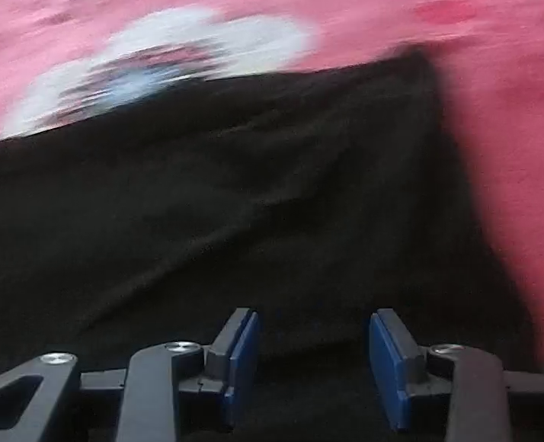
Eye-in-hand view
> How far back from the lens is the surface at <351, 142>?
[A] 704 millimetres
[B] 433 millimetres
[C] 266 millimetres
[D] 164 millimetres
[C]
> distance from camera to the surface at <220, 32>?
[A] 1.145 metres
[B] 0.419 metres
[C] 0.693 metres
[B]
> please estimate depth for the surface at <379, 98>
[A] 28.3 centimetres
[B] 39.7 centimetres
[A]
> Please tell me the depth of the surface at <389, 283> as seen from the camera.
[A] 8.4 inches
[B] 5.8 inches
[A]
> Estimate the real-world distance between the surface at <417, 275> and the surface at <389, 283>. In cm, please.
1.1 centimetres
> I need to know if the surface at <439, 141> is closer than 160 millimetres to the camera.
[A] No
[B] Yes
[A]
